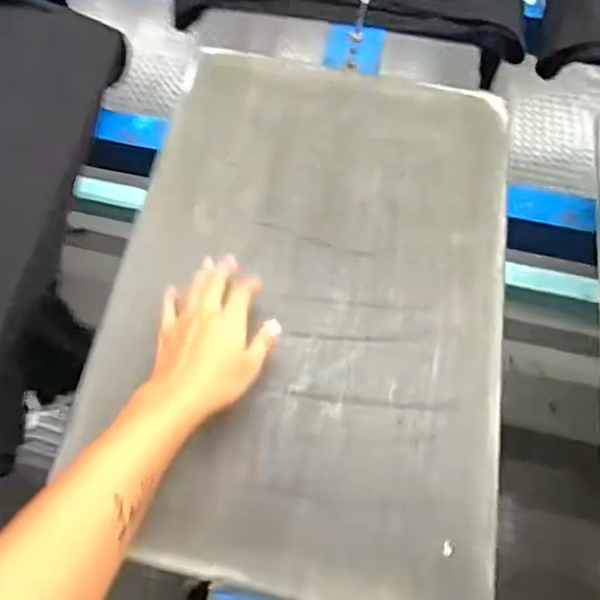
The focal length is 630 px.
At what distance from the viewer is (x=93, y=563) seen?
1.347ft

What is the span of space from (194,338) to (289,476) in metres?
0.163

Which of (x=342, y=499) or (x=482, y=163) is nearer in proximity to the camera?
(x=342, y=499)

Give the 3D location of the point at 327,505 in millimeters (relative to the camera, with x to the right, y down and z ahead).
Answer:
(22, 187, 603)

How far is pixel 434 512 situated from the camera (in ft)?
2.017

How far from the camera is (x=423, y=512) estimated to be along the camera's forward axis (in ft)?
2.017

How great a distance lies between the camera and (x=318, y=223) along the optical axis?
72.3cm

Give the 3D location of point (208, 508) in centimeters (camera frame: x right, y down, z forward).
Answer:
(-8.6, 18.9, 58.7)

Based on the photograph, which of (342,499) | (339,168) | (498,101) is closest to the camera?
(342,499)

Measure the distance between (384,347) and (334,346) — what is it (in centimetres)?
5.1

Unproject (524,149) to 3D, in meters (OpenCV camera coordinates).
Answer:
(0.615, -0.424, 1.824)

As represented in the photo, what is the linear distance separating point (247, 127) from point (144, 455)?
0.444 metres

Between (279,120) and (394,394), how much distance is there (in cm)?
35.5

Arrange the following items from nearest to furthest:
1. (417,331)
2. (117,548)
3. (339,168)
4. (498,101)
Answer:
(117,548) < (417,331) < (339,168) < (498,101)

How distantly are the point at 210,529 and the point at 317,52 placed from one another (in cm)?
60.3

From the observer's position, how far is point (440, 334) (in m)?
0.674

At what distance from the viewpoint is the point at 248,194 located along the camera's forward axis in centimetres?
72.6

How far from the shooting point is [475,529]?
610 millimetres

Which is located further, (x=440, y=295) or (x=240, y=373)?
(x=440, y=295)

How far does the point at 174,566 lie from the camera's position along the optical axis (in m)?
0.563

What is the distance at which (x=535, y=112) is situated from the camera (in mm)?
1966

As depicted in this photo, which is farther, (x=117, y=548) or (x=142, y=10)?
(x=142, y=10)

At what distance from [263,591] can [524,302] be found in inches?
38.40
